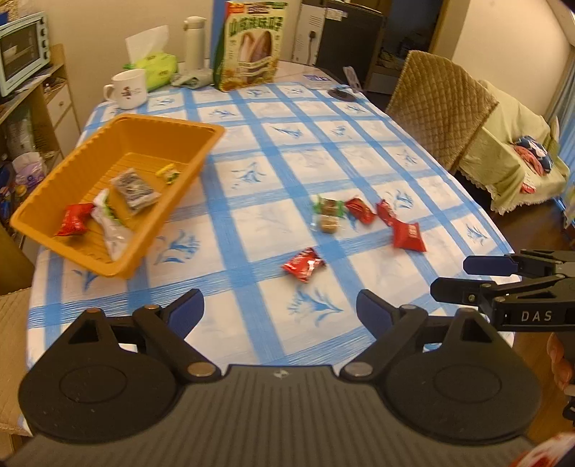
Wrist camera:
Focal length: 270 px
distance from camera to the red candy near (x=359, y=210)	36.6 cm
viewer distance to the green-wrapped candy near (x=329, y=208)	36.1 cm
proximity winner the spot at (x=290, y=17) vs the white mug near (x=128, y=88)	the white mug near (x=128, y=88)
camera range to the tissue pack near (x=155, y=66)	56.4 cm
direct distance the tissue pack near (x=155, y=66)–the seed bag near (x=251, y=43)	26.4 cm
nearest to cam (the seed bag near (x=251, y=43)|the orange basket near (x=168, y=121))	the orange basket
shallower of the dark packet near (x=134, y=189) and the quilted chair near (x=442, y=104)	the dark packet
